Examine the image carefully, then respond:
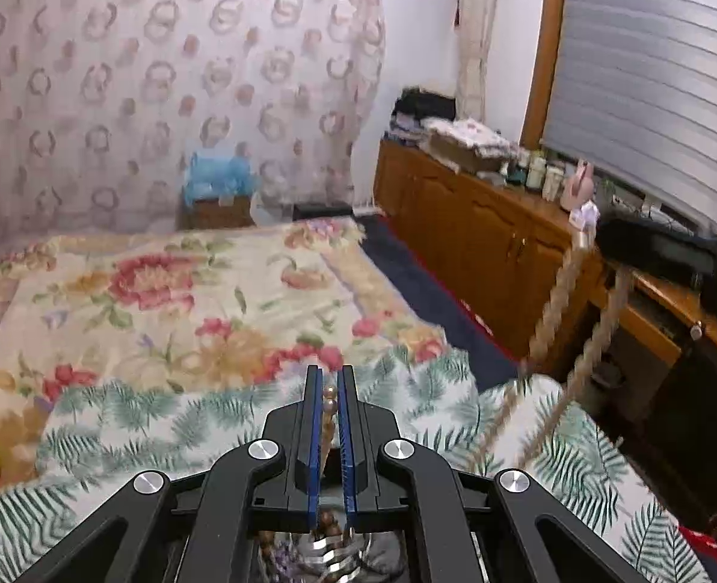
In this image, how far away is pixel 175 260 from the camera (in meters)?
1.065

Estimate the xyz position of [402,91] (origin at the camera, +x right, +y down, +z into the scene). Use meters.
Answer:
(0.290, -1.219, 2.028)

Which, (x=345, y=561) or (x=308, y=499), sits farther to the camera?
(x=345, y=561)

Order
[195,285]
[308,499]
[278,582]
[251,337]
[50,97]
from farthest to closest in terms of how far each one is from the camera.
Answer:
[50,97] > [195,285] > [251,337] > [278,582] > [308,499]

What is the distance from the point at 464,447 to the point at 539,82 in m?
1.942

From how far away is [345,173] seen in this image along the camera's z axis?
7.023 feet

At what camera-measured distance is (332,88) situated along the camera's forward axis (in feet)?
5.984

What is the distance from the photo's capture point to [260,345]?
32.72 inches

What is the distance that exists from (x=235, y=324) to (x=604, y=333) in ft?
2.837

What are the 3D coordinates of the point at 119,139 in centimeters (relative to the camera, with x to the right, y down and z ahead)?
(-118.3, -76.5, 145.4)

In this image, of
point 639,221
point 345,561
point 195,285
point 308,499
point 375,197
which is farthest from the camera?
point 375,197

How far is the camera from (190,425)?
595 millimetres

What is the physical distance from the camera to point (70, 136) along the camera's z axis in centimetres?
129.5

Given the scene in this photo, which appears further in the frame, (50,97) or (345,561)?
(50,97)

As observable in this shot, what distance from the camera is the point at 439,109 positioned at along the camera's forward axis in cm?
193.0

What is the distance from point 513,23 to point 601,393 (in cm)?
196.7

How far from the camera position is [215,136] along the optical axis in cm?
172.8

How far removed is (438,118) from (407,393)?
1760 mm

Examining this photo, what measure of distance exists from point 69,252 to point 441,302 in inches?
48.33

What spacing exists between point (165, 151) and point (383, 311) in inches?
56.63

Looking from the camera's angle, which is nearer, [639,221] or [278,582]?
[639,221]

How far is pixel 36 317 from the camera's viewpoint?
68.4cm

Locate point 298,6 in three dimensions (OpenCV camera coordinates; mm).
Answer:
(-281, -1489, 1493)
